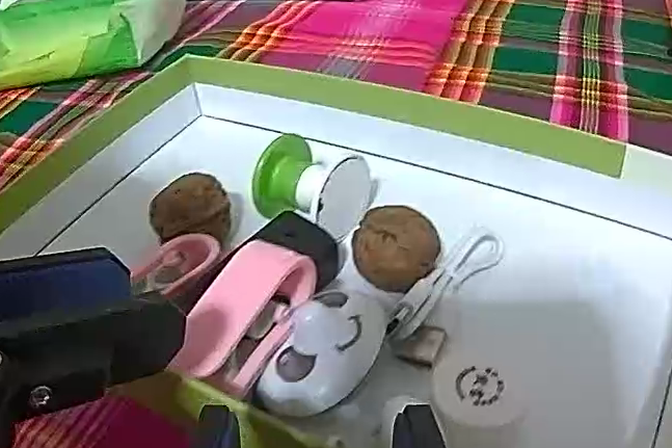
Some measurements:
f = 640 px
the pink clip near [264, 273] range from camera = 17.0 cm
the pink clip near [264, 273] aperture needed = 2.5 cm
